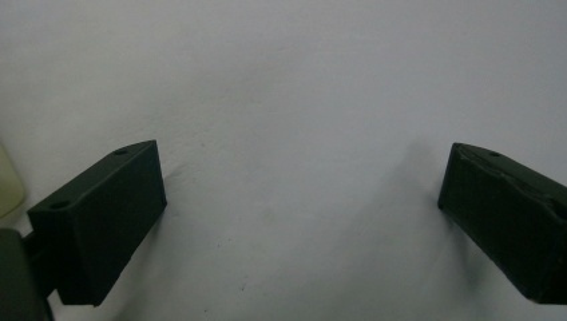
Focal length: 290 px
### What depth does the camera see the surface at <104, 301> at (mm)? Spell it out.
Eighty-four millimetres

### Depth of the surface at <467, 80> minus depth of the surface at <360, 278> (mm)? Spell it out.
Thirty-four millimetres

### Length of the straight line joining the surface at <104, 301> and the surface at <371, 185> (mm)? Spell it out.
Ninety-one millimetres

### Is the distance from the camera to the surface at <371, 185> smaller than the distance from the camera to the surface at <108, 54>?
Yes

